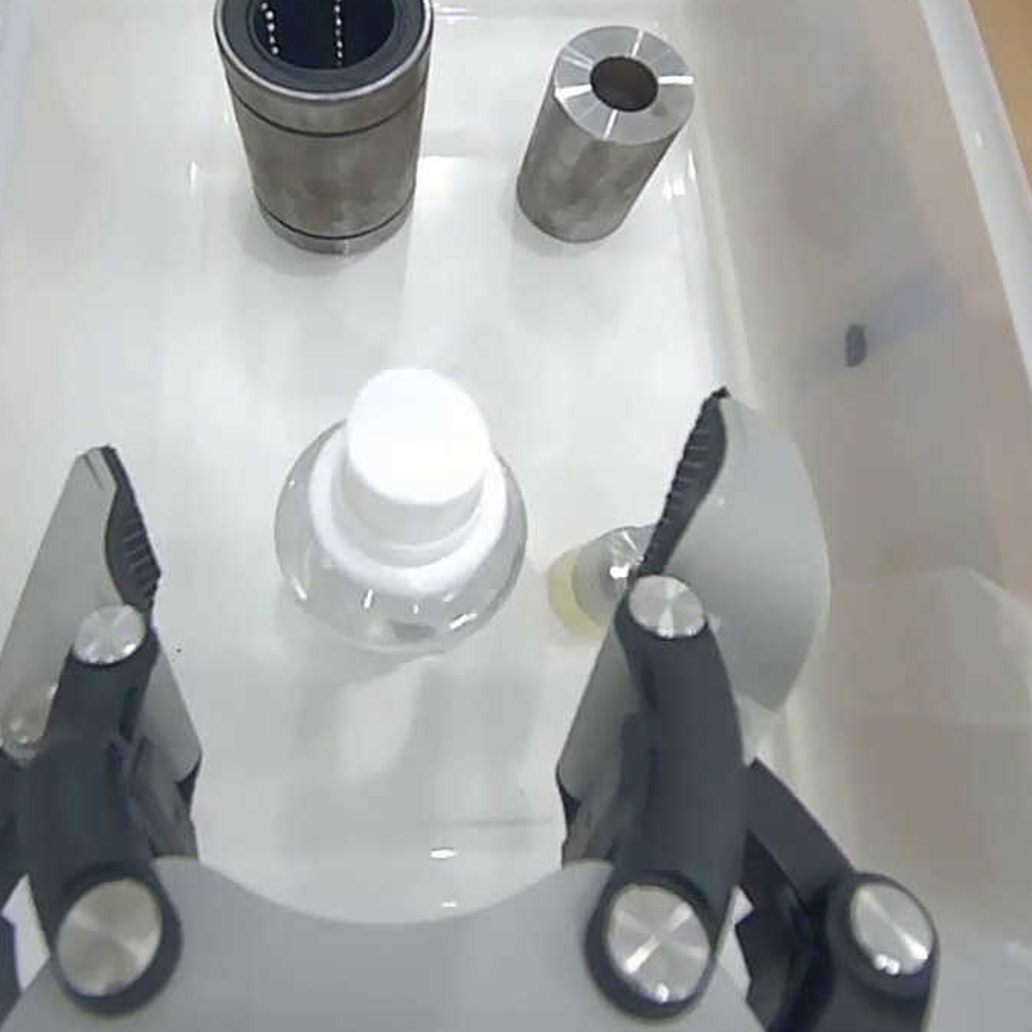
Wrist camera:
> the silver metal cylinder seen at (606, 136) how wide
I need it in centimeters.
Looks like 3.6 cm.
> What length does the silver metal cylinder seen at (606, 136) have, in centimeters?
I'd guess 6.2 cm.
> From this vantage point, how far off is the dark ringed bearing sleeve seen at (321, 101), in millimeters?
163 mm.
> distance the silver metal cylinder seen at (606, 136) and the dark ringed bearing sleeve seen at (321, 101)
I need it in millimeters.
74 mm
